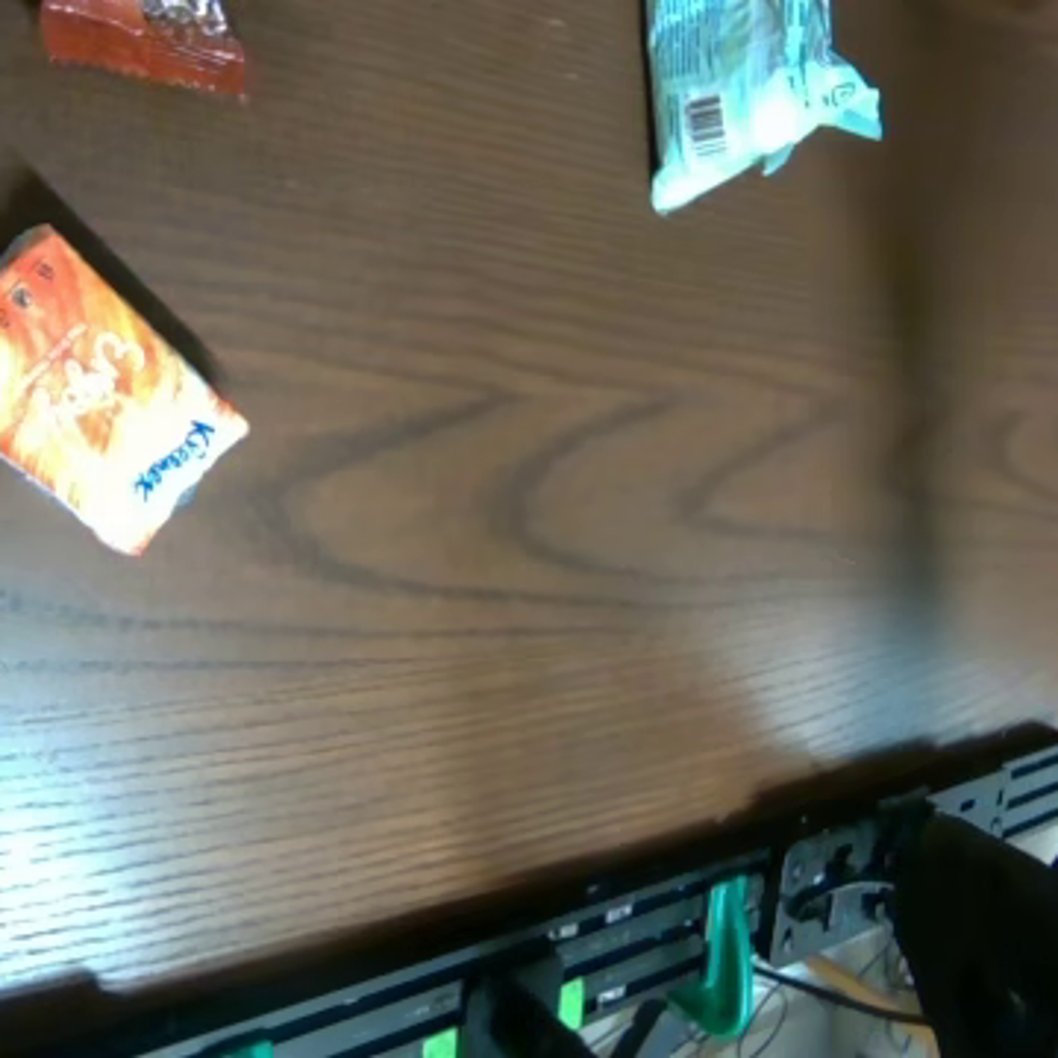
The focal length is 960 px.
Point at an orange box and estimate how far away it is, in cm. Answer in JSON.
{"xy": [42, 365], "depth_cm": 23.3}
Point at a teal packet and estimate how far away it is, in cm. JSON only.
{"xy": [756, 83], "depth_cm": 34.7}
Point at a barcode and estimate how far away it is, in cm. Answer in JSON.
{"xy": [703, 107], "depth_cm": 35.2}
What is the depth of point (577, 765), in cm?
40.3
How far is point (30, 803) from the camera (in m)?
0.28
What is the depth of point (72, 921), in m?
0.30
